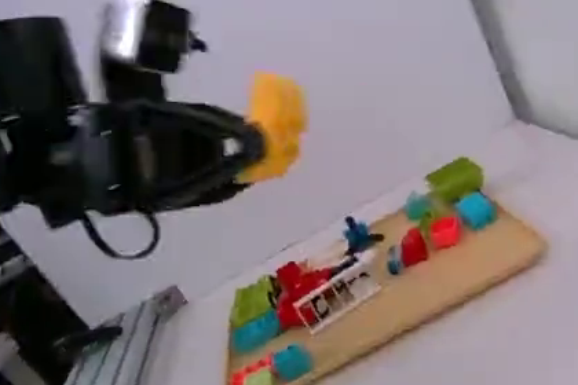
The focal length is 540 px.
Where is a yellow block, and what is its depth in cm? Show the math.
Position in the image: (278, 114)
Opposite edges: (267, 177), (284, 77)
Size in the image = sqrt((284 - 267)^2 + (177 - 77)^2) = 101 px
Real size: about 6.1 cm
Distance from the camera = focal length * real size / size in the image = 540 * 6.1 / 101 = 32.6 cm
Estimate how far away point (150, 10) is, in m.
0.314
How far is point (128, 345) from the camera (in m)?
0.773
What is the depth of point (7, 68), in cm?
33.3
